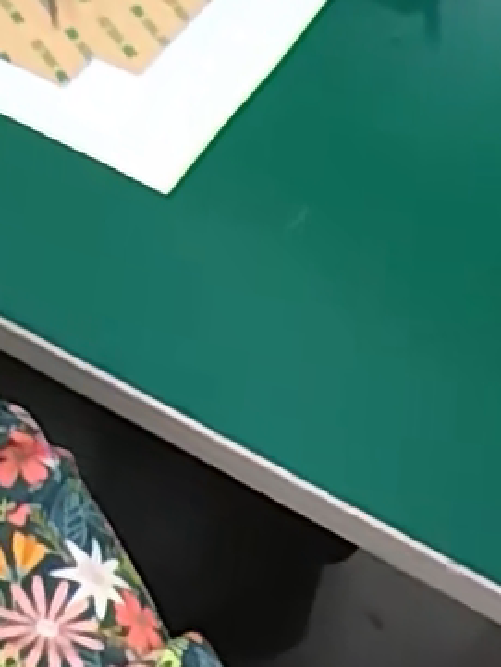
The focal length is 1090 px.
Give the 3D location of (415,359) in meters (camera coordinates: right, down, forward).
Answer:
(0.082, 0.013, 0.539)

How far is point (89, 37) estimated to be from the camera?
441 millimetres

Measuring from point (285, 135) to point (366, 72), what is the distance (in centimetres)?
4.3

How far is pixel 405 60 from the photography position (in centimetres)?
46.2

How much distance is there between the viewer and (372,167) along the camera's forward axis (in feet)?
1.599

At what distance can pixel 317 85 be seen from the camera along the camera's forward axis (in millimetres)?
464

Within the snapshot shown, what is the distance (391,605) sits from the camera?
1066mm

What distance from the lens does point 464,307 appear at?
1.725 feet

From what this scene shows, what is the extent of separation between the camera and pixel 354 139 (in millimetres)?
478

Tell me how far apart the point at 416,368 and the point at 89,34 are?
0.224 m

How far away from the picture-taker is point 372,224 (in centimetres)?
50.2

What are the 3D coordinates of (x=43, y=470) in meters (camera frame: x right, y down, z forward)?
(-0.057, 0.038, 0.300)

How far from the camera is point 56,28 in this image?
44.1cm

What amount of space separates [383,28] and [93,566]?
269mm

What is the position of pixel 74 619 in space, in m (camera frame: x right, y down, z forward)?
(-0.045, 0.074, 0.278)
